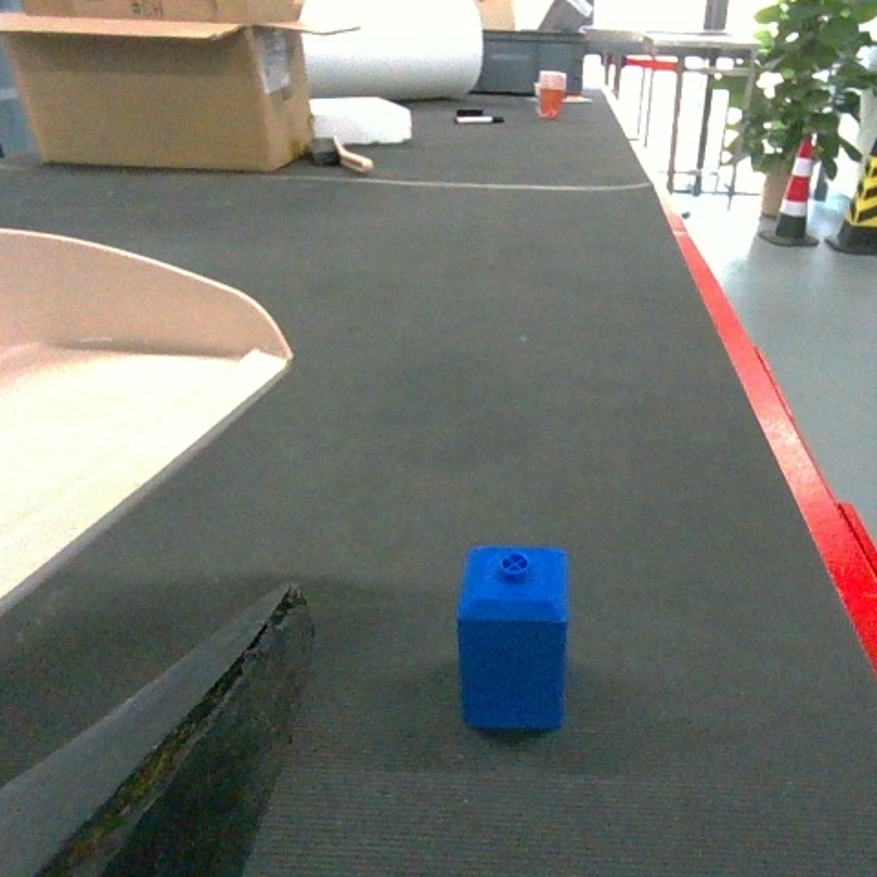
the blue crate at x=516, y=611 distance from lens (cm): 30.0
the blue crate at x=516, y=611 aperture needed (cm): 4.4
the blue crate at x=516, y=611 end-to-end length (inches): 3.3
